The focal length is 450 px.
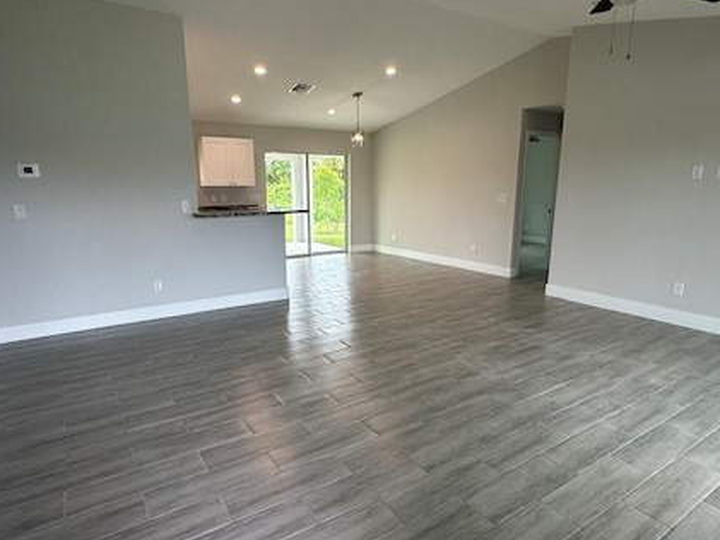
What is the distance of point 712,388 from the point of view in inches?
128

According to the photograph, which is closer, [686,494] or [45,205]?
[686,494]

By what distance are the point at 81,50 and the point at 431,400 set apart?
14.2 ft

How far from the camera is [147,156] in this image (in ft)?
14.9

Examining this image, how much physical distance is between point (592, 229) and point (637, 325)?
1239 mm

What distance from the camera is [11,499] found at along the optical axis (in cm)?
204

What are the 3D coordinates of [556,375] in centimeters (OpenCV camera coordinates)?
(150, 81, 343)

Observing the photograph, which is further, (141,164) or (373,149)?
(373,149)

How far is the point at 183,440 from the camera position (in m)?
2.52

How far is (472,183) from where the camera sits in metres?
7.35

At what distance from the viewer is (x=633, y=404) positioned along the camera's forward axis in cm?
299

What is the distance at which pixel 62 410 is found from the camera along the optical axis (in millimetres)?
2843

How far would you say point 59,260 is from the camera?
13.9ft

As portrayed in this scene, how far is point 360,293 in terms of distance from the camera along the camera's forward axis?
601 cm

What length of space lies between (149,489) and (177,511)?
0.24 metres

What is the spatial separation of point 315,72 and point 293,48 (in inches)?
30.6

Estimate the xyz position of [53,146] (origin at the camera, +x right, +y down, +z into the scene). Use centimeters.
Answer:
(-283, -114, 409)

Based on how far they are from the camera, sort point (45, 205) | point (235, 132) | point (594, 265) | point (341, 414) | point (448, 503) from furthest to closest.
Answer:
point (235, 132), point (594, 265), point (45, 205), point (341, 414), point (448, 503)

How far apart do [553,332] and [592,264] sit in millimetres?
1430

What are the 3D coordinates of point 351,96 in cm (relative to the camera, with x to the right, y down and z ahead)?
(-15, -281, 737)

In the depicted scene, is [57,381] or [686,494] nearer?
[686,494]

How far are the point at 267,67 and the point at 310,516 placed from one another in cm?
545

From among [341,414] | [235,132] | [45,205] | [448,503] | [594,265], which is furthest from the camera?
[235,132]
